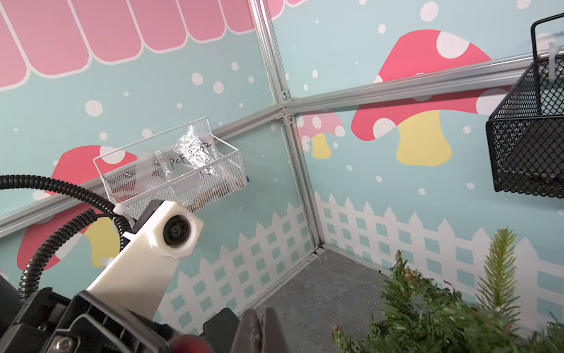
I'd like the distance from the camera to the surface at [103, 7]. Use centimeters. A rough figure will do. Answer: About 54 centimeters
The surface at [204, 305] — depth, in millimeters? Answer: About 732 millimeters
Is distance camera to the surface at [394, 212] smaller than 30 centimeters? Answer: No
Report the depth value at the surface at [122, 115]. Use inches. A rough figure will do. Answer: About 23 inches
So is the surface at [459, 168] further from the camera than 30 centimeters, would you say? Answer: Yes
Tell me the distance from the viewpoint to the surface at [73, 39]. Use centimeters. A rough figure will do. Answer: About 51 centimeters
